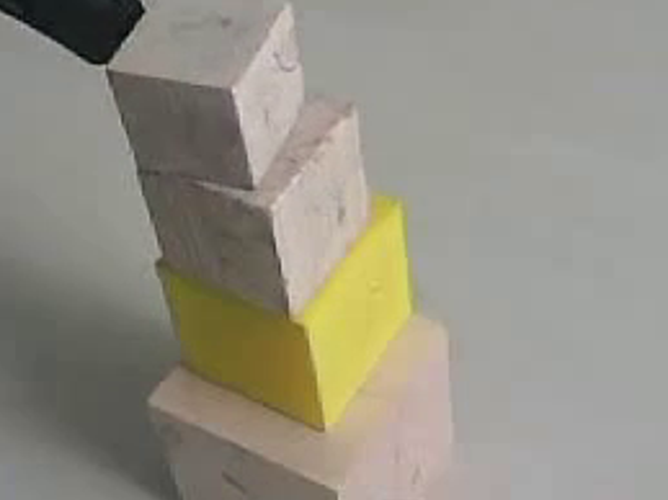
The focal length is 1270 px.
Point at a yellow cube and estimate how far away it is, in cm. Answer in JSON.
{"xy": [303, 364], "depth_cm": 41.1}
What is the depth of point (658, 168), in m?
0.62
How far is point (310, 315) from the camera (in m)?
0.40
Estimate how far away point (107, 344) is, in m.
0.59
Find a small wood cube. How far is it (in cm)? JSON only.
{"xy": [205, 78], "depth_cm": 33.8}
